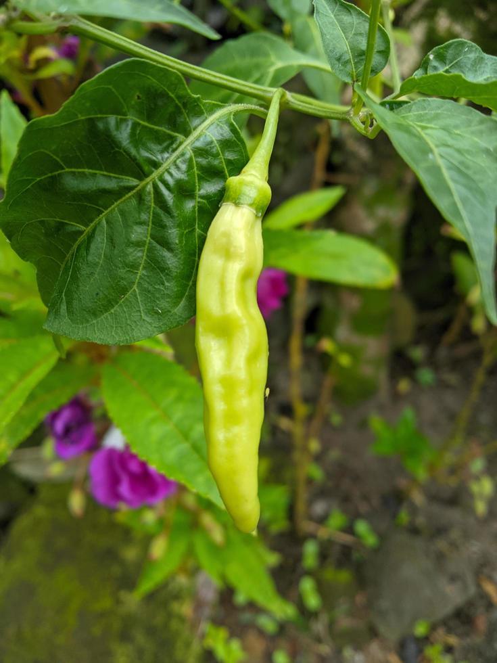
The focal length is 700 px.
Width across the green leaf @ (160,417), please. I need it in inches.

1.2 inches

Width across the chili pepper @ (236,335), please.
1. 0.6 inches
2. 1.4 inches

1.

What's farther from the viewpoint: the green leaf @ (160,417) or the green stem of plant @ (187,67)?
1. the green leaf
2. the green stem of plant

1.

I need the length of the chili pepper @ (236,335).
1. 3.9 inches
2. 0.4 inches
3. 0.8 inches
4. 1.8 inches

1.

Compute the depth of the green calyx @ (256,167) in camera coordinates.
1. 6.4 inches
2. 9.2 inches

1.

